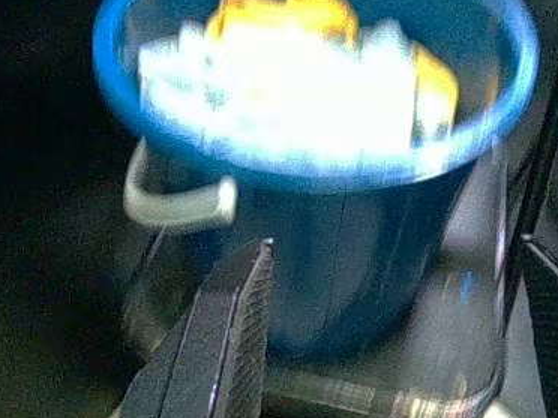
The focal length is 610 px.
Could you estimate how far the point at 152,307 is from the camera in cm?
61.2

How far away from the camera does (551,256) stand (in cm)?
9.7

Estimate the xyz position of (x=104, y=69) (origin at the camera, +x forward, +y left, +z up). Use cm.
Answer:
(38.6, 10.9, 8.8)

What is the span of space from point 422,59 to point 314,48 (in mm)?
102

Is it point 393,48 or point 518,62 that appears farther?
point 393,48

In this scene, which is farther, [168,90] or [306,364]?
[306,364]

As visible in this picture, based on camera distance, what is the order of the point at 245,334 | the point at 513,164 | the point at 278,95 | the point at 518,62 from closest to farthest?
the point at 245,334
the point at 518,62
the point at 278,95
the point at 513,164

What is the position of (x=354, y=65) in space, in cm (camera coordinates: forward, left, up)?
(54.1, -6.9, 13.1)

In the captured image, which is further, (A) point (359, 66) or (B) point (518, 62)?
(A) point (359, 66)

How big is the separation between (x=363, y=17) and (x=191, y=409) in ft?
1.825

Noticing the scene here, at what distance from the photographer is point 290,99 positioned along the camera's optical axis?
0.506 meters

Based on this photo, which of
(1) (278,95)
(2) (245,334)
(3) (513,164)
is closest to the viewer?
(2) (245,334)

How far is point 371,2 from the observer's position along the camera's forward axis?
569 millimetres

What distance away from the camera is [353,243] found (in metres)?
0.423

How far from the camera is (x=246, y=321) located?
0.090 metres

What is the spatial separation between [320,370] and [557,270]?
0.492 metres

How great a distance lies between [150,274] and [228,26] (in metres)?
0.264

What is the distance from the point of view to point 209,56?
0.505 meters

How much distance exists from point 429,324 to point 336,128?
0.744ft

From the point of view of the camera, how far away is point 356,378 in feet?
1.831

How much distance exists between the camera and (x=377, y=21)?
0.577 metres

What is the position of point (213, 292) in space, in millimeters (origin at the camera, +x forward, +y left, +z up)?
(90, 9, -12)

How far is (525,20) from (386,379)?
1.097ft
